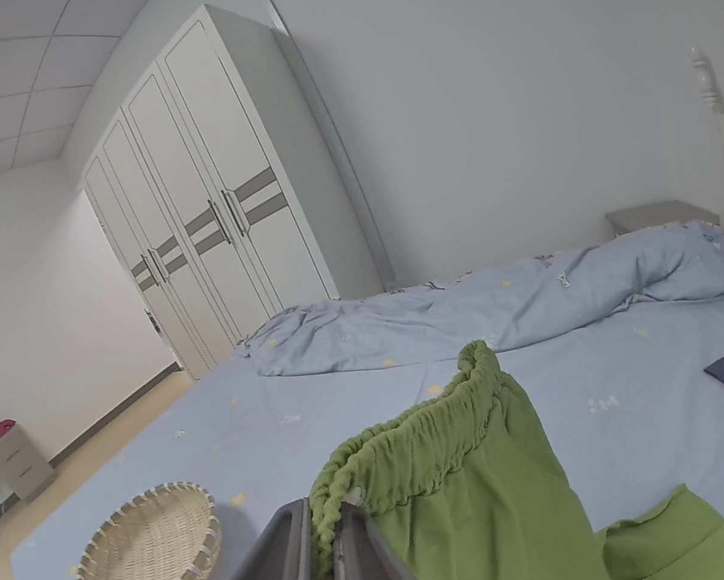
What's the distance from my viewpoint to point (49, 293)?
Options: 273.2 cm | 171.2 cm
273.2 cm

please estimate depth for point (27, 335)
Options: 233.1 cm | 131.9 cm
233.1 cm

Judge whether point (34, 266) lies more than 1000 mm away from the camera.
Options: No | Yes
Yes

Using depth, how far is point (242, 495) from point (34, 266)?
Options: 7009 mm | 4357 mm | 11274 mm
4357 mm

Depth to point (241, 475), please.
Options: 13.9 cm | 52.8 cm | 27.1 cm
52.8 cm

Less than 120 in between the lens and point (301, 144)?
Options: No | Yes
Yes

